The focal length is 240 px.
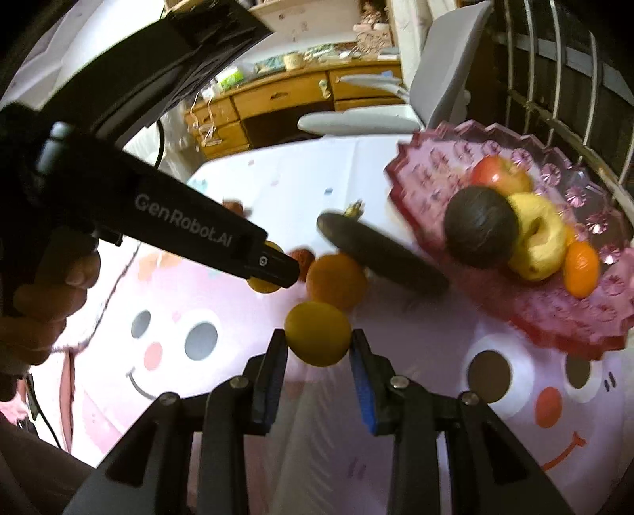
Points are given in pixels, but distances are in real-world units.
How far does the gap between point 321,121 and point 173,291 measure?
38.5 cm

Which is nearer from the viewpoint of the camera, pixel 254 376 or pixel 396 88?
pixel 254 376

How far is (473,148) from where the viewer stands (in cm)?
21.4

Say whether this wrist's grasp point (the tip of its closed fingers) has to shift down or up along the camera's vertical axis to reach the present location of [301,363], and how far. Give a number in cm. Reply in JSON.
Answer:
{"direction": "down", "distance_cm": 3.3}

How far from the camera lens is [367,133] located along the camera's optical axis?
0.380 m

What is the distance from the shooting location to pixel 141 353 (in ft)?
0.702

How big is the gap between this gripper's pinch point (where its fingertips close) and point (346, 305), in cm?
5.4

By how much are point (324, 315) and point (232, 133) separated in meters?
1.344

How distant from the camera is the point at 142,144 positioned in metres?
1.059

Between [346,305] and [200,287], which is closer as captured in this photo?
[346,305]

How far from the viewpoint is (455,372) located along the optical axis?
0.143 m

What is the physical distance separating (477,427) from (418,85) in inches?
34.03

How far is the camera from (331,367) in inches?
6.66

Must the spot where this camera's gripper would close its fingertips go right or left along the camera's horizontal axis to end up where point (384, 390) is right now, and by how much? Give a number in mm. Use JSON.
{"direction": "right", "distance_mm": 22}

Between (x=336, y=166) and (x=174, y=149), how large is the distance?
133.4cm

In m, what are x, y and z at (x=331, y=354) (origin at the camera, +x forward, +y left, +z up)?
(0.113, -0.006, -0.040)

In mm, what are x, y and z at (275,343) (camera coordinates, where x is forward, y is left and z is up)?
(107, 20, -33)

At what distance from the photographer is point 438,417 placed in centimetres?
6.2

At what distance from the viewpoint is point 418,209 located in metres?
0.161

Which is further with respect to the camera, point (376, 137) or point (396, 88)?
point (396, 88)

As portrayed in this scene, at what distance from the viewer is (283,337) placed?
11.6cm

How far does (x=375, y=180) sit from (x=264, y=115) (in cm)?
126.4

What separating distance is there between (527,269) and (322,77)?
109.3 centimetres

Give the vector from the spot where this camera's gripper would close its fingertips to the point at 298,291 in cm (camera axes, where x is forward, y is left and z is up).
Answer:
(8.5, 1.8, 2.0)

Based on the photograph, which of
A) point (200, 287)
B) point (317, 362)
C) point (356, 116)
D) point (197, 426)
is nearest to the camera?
point (197, 426)

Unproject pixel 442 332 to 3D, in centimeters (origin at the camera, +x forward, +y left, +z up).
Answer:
(16.3, -9.4, -4.5)

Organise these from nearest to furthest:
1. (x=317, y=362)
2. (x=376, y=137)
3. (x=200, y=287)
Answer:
(x=317, y=362) < (x=200, y=287) < (x=376, y=137)
